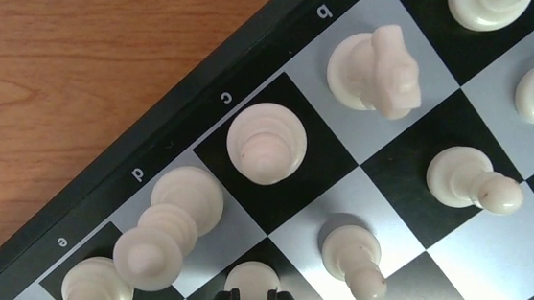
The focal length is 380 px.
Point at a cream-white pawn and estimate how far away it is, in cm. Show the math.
Pixel: (461, 177)
Opposite edges: (426, 172), (519, 186)
Size in pixels = sqrt((519 - 426)^2 + (186 - 172)^2) = 94 px
Real size: about 2.3 cm
Depth = focal length * real size / size in pixels = 380 * 2.3 / 94 = 9.3 cm
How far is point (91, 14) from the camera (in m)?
0.11
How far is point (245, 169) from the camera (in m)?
0.07
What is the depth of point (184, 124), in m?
0.10
